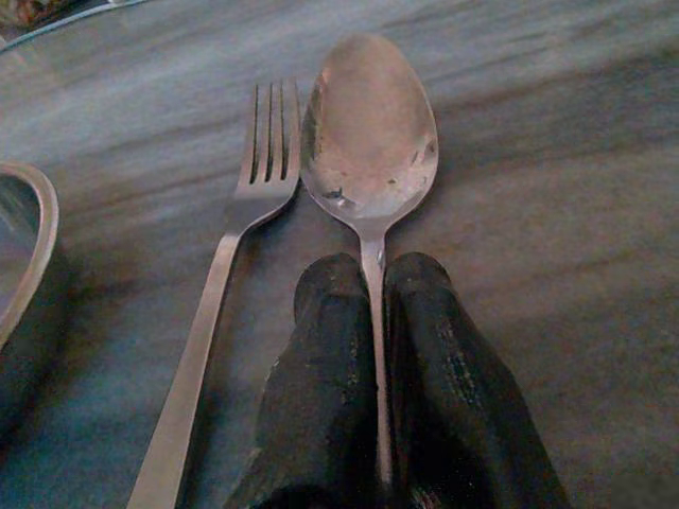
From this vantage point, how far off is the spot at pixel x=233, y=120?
164 millimeters

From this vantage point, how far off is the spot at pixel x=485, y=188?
115 millimeters

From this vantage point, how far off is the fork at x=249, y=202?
126 millimeters

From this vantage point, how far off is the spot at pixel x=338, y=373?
61 millimeters

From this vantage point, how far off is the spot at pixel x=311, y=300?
82 millimeters

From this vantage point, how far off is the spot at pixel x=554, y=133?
122 millimeters

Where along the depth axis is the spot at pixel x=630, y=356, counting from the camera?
82 millimeters

